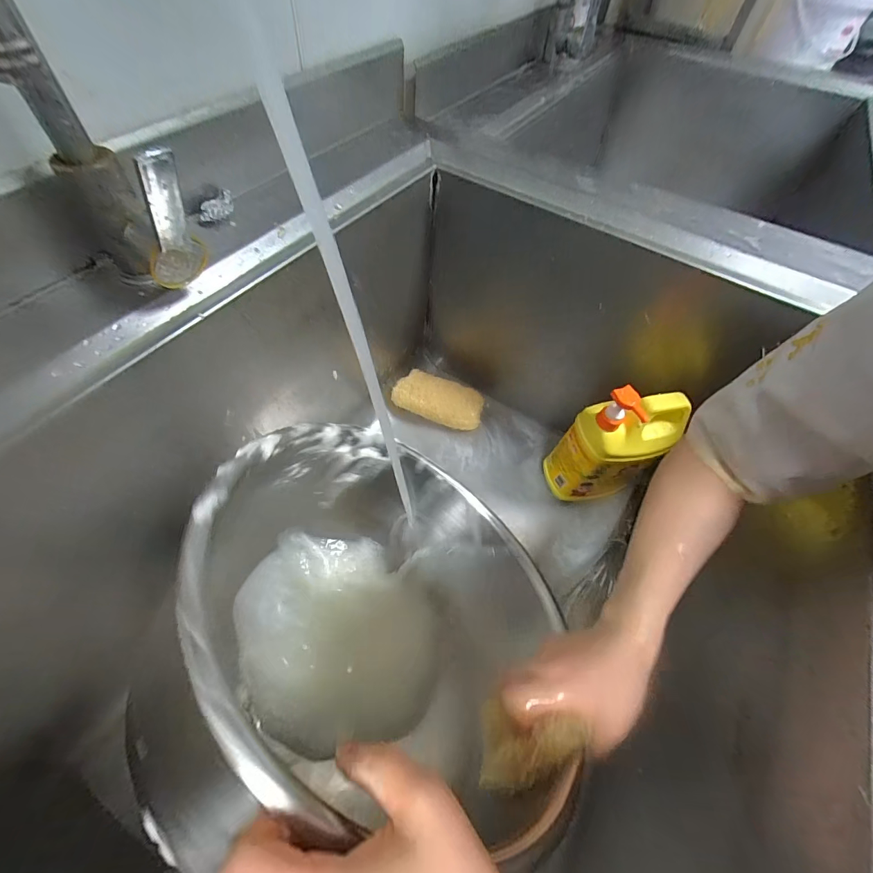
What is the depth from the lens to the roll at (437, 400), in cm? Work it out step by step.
Opposite edges: (392, 388), (481, 420)
True size across the view ≈ 18.1 cm
Size in pixels = √((481 - 392)² + (420 - 388)²) = 95 px
Focal length ≈ 400 px
Depth = focal length · true size / size in pixels = 400 · 18.1 / 95 = 76.2 cm
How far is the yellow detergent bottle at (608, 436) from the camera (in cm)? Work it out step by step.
Opposite edges: (553, 495), (681, 392)
True size across the view ≈ 25.3 cm
Size in pixels = √((681 - 553)² + (495 - 392)²) = 164 px
Depth = focal length · true size / size in pixels = 400 · 25.3 / 164 = 61.7 cm
